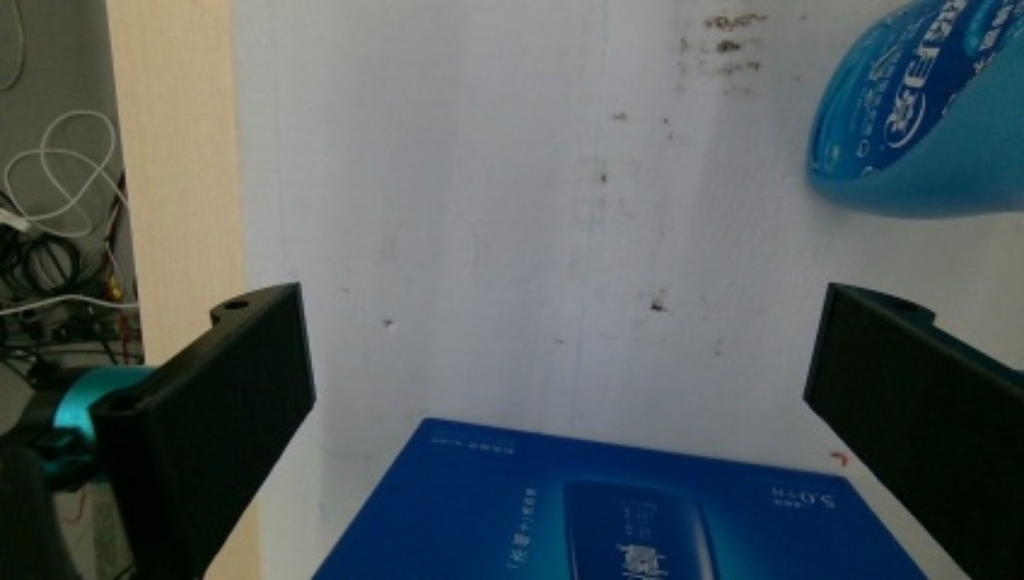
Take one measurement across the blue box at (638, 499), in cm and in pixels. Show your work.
Actual size ≈ 25.1 cm
Edges: (370, 499), (860, 499)
Size in pixels = 860 - 370 = 490 px
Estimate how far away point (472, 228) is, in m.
0.293
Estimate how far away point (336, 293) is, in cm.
31.2
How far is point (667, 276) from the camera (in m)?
0.284
